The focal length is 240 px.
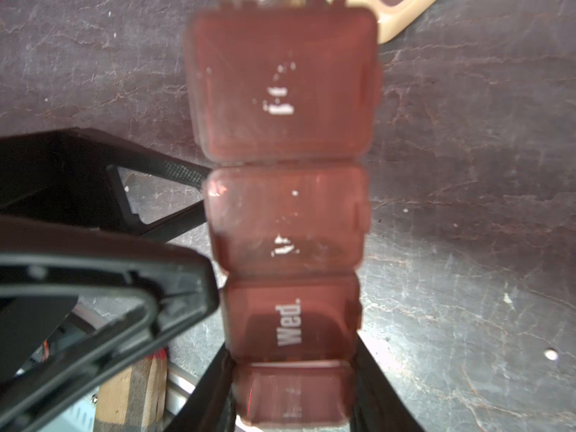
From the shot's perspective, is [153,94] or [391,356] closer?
[391,356]

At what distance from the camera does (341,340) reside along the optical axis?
0.069 meters

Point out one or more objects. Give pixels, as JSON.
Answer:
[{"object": "containers", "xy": [284, 224]}]

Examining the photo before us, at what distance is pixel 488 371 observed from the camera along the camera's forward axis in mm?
190

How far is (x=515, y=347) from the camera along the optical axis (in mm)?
185

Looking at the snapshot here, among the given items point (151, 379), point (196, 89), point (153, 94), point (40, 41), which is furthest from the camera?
point (40, 41)

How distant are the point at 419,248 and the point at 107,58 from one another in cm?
41.1

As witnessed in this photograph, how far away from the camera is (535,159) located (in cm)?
18.1

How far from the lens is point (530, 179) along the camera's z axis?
7.17 inches

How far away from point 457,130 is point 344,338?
20.1cm

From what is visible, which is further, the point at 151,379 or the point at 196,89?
the point at 151,379

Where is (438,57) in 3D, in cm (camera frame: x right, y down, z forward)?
(12.6, -12.5, 19.9)

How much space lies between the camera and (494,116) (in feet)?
0.618

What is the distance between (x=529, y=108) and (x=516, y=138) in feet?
0.073

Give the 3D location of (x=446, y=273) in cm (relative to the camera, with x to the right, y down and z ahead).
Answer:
(12.9, 4.4, 19.8)

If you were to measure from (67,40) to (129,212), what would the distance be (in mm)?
365

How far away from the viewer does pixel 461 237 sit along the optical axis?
19.5cm

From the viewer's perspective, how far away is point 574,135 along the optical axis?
0.573 feet
